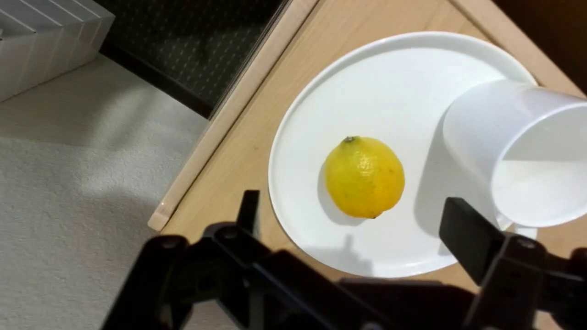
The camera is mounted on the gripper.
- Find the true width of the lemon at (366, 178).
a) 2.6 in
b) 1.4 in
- a
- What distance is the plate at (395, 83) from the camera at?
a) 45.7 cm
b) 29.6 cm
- b
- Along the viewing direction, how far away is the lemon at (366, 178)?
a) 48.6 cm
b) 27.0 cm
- b
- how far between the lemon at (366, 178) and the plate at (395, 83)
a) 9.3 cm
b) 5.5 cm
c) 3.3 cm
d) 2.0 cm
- a
